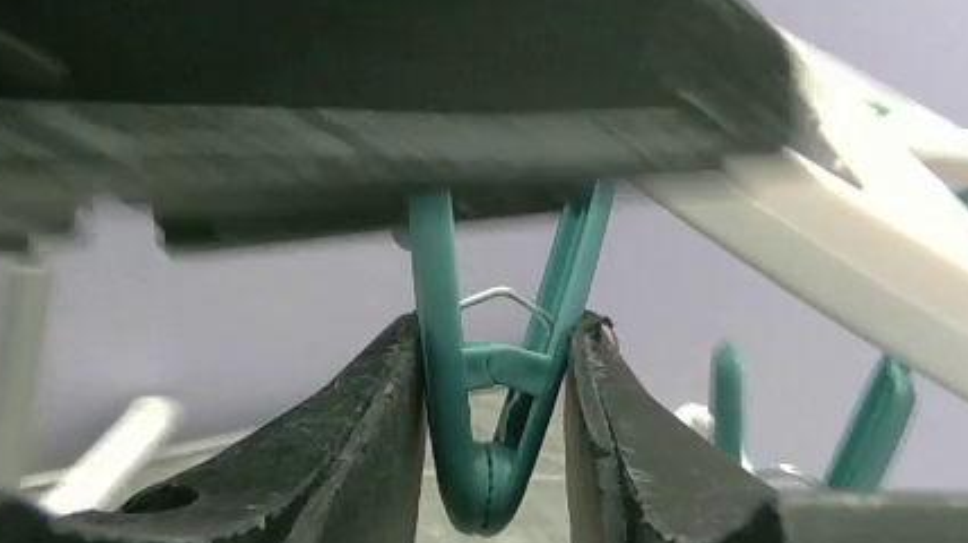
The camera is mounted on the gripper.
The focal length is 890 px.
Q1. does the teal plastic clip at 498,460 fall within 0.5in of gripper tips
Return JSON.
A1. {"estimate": false}

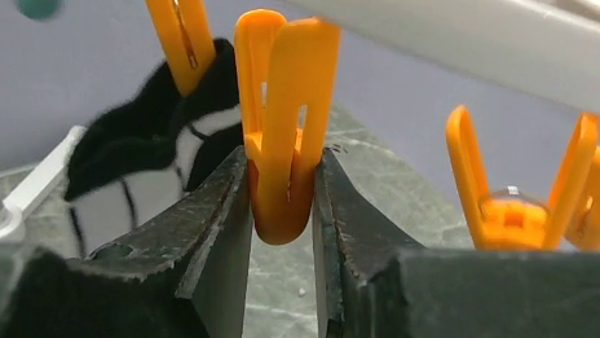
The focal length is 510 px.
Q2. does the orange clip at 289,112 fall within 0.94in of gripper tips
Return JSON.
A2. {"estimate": false}

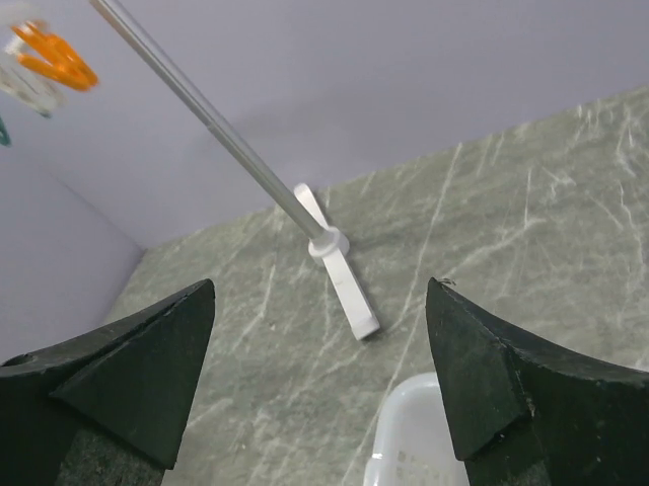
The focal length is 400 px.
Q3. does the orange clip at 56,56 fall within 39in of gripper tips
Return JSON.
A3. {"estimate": true}

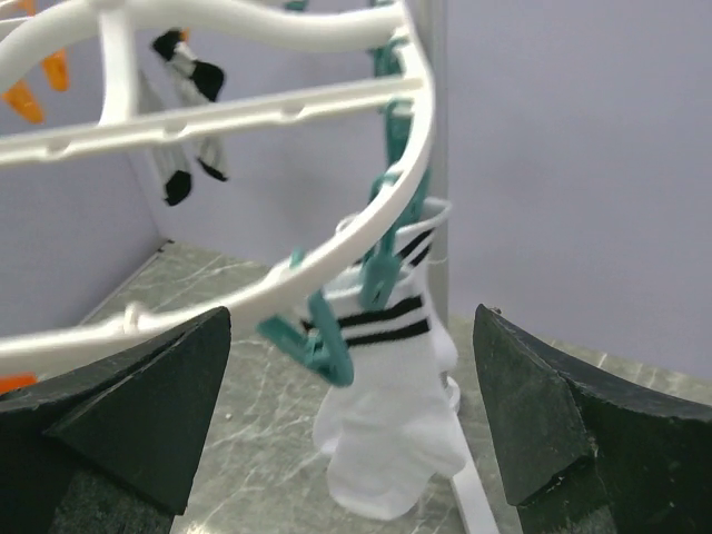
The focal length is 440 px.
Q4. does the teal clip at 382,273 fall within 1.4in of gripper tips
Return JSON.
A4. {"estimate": false}

